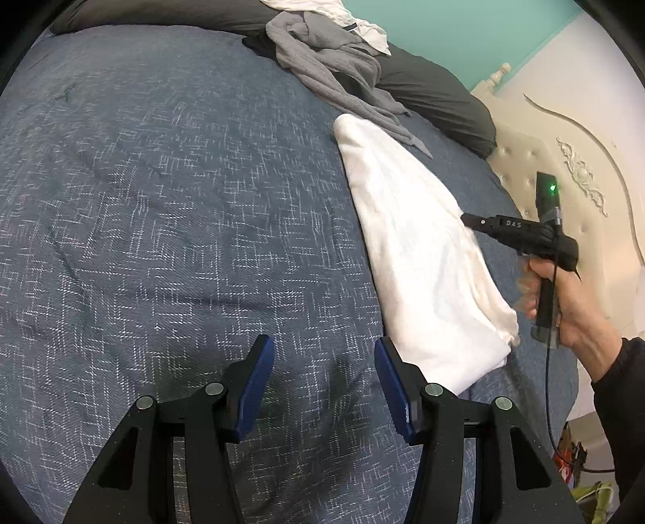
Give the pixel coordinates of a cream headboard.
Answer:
(564, 169)

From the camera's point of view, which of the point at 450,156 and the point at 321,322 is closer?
the point at 321,322

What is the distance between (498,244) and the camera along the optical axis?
46.1 centimetres

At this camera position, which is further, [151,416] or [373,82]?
[373,82]

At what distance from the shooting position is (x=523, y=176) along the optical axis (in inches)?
27.57

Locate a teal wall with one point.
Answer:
[463,36]

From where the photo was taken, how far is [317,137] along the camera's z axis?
10.75 inches

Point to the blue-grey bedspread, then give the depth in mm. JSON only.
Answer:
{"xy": [161, 222], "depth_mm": 129}

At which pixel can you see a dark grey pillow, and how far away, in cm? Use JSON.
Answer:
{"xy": [435, 105], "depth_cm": 66.7}

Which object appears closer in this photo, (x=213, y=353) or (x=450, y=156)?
(x=213, y=353)

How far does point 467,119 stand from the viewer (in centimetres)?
70.9

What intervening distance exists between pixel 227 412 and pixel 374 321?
0.137 metres

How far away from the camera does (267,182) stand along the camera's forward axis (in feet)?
0.639

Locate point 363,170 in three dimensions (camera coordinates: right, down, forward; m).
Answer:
(0.041, -0.107, 0.246)

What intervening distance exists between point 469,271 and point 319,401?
0.218 m

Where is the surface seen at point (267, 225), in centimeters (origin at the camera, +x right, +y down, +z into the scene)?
(-4.2, -3.3, 17.6)

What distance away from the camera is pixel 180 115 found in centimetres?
17.6

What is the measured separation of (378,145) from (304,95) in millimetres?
177

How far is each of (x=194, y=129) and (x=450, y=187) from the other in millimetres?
487

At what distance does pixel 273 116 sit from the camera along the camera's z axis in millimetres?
253

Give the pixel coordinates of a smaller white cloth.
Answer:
(343, 20)

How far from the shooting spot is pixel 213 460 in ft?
0.139
